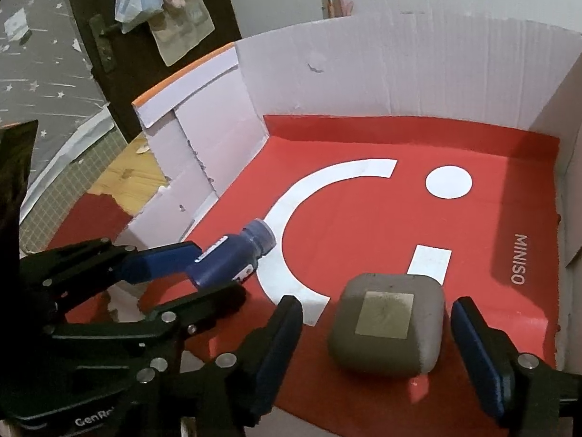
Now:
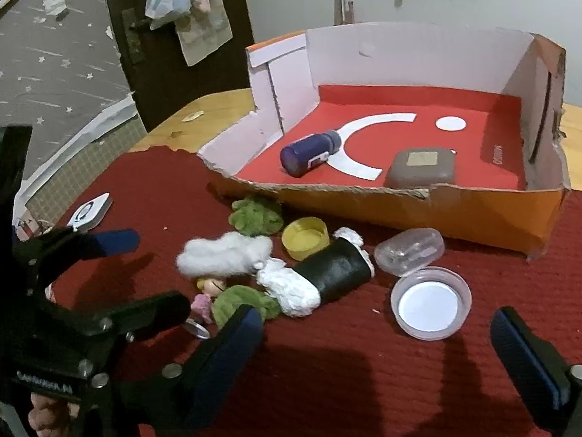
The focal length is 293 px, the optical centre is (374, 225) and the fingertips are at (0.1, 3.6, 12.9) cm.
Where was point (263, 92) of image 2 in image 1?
[174, 154]
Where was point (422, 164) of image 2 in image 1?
[381, 334]
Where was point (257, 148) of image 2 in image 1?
[183, 228]
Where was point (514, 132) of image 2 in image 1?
[546, 196]
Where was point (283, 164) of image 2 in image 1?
[196, 284]
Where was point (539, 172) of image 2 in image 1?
out of view
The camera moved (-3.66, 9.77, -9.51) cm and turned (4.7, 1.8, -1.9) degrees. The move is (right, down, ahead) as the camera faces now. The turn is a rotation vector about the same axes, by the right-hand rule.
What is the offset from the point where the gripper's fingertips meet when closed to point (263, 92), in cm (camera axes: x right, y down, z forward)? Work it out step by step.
Match in image 1: (174, 154)
Lens distortion: too large to triangulate
Depth by eye ≈ 27.6 cm
Right of the camera ≈ -11.9 cm
Down from the camera ≈ -14.3 cm
From the fingertips = (right, down, depth) - fingertips = (-11.9, -14.3, 27.6) - (0.1, 3.6, 12.9) = (-12.0, -17.9, 14.7) cm
Between the fingers? no
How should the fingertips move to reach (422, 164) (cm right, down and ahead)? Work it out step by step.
Match in image 1: (381, 334)
Lens distortion: small
Without the rotation = (381, 334) rotated by (-4.7, -1.8, 1.9) degrees = (368, 362)
Parallax in y = 362 - 164 = 198 px
Pixels from centre = 362 - 225 = 137 px
Depth = (focal length × move down - pixels from centre × move ahead) / parallax = (293 × 9.77 - 137 × (-9.51)) / 198 = (2862.61 - (-1302.87)) / 198 = 4165.48 / 198 = 21.0 cm
Right of the camera ≈ 3.6 cm
Down from the camera ≈ -4.5 cm
From the fingertips = (right, down, depth) - fingertips = (3.6, -4.5, 21.0) - (0.1, 3.6, 12.9) = (3.5, -8.1, 8.1) cm
Between the fingers? no
